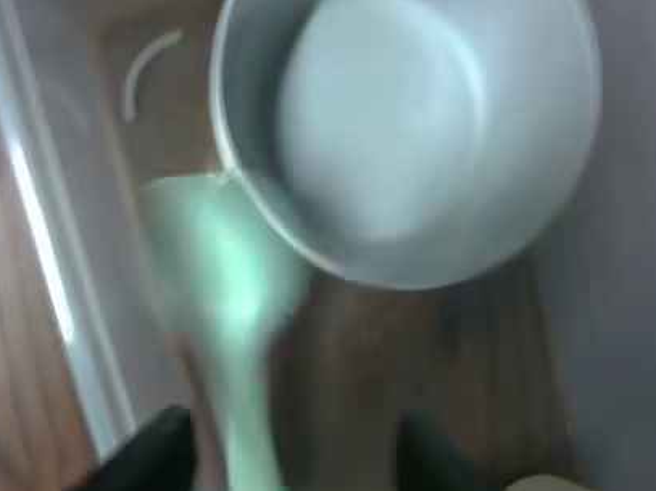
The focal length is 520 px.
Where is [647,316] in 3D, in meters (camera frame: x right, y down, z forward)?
(0.154, 0.035, 0.263)

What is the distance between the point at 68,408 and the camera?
0.640 ft

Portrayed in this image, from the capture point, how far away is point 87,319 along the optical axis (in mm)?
196

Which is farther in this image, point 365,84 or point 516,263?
point 516,263

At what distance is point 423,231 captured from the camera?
19.8cm

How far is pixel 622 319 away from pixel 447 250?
0.434 ft

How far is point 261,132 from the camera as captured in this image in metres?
0.185

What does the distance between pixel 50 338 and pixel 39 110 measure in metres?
0.087

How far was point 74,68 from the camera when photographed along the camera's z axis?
193mm

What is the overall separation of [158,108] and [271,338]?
0.337 ft

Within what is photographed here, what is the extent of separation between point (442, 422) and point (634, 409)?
10.1 cm

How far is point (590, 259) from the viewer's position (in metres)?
0.254

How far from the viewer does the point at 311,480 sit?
0.725 feet

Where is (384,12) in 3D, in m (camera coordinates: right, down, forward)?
(0.020, -0.087, 0.198)

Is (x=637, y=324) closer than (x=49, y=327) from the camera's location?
No

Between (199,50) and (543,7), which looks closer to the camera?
(543,7)

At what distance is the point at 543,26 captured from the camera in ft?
0.574
